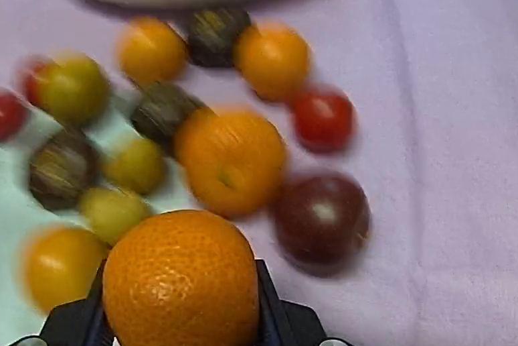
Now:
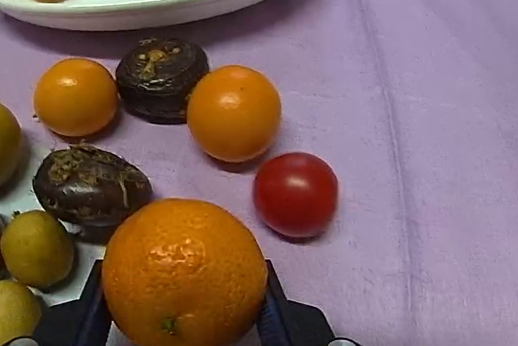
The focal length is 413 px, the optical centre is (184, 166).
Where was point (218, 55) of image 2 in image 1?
[260, 19]
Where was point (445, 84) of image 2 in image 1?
[451, 41]
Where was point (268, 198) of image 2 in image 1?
[301, 124]
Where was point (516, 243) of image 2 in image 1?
[509, 168]
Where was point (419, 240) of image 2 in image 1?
[424, 159]
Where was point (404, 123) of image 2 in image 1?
[414, 72]
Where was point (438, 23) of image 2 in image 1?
out of view
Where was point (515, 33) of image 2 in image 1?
out of view
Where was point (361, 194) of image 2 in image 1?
[376, 124]
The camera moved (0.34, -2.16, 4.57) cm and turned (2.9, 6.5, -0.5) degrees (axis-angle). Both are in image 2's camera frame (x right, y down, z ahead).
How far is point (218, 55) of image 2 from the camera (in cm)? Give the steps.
Match in image 1: (260, 19)
Lens distortion: too large to triangulate
Depth by eye ≈ 21.1 cm
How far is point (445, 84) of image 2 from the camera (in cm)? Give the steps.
Match in image 1: (451, 41)
Lens distortion: too large to triangulate
Depth by eye ≈ 18.4 cm
